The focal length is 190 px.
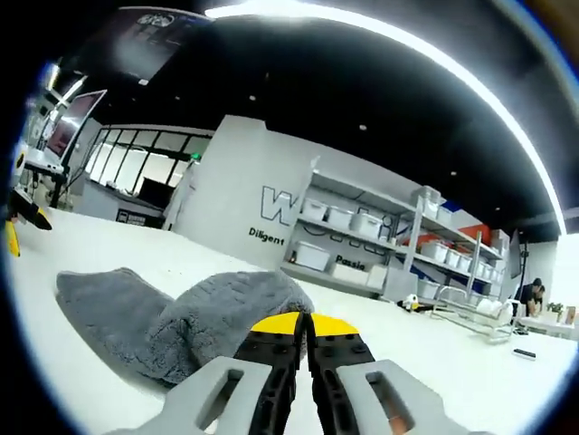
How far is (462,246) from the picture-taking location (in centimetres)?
270.5

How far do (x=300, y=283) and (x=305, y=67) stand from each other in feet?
6.810

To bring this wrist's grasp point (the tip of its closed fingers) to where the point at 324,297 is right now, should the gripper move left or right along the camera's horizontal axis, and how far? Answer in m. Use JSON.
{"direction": "right", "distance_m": 0.085}

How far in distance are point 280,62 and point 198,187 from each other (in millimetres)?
2031

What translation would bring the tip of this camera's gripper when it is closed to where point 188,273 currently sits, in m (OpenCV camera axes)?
(-0.319, 0.074, 0.323)

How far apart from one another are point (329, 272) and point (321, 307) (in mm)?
1907

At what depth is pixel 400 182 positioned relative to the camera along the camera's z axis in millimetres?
2927

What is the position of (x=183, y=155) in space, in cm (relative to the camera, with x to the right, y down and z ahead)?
(-245.7, -147.6, 325.8)

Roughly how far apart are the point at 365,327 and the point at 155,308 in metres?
0.506

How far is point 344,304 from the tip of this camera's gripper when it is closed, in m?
0.649

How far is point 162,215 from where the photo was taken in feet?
7.159

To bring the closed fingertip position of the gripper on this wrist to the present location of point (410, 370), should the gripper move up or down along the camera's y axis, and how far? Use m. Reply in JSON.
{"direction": "down", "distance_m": 0.213}

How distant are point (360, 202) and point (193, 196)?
2519mm

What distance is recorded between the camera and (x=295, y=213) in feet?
6.802

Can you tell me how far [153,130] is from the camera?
324.4cm

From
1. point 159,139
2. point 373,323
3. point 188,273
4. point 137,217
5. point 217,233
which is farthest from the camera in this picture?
point 159,139

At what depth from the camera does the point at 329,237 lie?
2724mm

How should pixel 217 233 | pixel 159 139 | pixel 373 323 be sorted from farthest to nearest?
pixel 159 139
pixel 217 233
pixel 373 323

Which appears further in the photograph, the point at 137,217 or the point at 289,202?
the point at 289,202

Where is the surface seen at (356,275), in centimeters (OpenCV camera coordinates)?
(69.5, 60.7, 226.5)

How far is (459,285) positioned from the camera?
2661mm

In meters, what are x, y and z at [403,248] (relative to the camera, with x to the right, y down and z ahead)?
(1.274, 0.279, 2.125)

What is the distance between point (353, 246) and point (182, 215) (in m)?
2.571

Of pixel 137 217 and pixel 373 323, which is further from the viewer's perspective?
pixel 137 217

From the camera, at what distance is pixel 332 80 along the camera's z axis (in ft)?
5.390

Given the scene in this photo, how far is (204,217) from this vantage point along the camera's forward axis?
2.528 m
